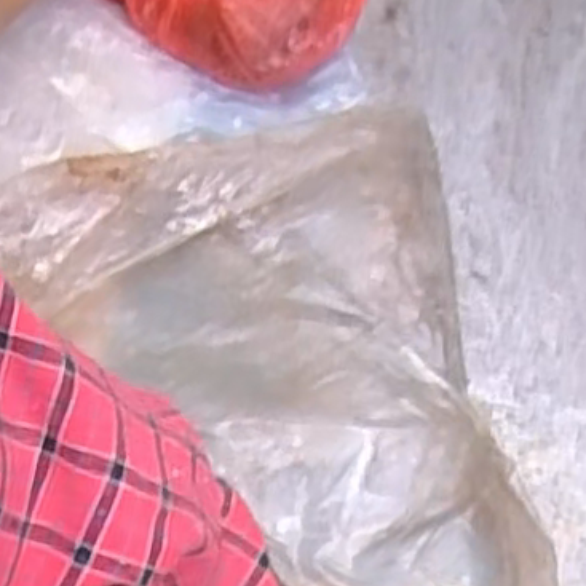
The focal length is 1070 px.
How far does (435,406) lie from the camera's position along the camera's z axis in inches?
21.33

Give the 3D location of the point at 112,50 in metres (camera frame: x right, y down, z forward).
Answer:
(-0.107, -0.144, 0.629)

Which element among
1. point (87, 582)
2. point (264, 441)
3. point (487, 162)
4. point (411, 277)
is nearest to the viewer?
point (87, 582)

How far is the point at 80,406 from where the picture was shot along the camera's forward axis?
300 mm

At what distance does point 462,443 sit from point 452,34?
19.89 inches

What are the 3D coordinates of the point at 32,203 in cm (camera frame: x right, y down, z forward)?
(-14.3, -4.9, 57.9)

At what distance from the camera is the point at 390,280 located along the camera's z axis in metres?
0.57

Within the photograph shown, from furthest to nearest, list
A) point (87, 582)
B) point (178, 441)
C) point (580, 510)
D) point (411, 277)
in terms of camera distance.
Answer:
1. point (580, 510)
2. point (411, 277)
3. point (178, 441)
4. point (87, 582)

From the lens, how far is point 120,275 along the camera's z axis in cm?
54.7

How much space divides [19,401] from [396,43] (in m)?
0.70

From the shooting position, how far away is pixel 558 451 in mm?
756

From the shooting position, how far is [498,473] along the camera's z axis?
539 mm

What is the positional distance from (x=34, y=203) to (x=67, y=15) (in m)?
0.13

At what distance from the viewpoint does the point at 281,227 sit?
566mm

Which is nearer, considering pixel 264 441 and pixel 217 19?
pixel 264 441

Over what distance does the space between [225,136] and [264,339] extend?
12.1 cm

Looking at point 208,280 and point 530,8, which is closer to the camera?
point 208,280

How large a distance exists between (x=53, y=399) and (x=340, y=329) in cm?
26.4

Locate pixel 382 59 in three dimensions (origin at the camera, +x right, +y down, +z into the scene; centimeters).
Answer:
(7.4, -19.7, 91.8)

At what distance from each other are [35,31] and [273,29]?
0.15 meters

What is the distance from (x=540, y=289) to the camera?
0.82 meters

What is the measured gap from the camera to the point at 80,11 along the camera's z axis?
64.2 cm

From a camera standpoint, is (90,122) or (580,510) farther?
(580,510)
